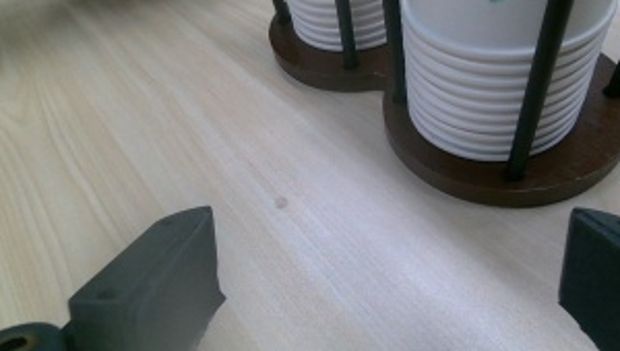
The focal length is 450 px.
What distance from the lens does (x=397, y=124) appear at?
200 millimetres

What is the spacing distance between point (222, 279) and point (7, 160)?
16.3 cm

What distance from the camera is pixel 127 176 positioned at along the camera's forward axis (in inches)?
9.26

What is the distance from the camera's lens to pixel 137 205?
220 millimetres

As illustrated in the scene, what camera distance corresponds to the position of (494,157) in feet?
0.560

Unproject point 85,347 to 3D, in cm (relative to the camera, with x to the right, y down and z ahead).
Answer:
(-3.2, 2.5, 6.5)

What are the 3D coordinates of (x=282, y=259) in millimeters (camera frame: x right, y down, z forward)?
(-11, 34, 183)

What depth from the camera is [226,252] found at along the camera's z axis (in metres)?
0.191

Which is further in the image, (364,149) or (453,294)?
(364,149)

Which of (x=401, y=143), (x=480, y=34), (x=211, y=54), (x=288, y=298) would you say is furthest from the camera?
(x=211, y=54)

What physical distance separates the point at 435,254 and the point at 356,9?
0.410 ft

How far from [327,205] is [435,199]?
46 millimetres

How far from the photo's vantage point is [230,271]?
0.185 metres

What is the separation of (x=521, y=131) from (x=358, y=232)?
0.073 meters

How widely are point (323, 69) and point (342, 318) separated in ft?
0.431

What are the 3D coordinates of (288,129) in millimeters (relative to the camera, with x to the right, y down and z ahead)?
(-10, -23, 231)

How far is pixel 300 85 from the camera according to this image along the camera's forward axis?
0.250 m

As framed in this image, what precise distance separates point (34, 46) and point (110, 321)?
345 mm

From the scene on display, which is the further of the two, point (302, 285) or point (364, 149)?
point (364, 149)

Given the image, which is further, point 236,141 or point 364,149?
point 236,141

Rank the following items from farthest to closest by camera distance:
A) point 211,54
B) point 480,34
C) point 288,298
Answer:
point 211,54
point 288,298
point 480,34

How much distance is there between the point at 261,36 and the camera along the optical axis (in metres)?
0.290

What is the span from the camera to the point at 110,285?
0.224 feet
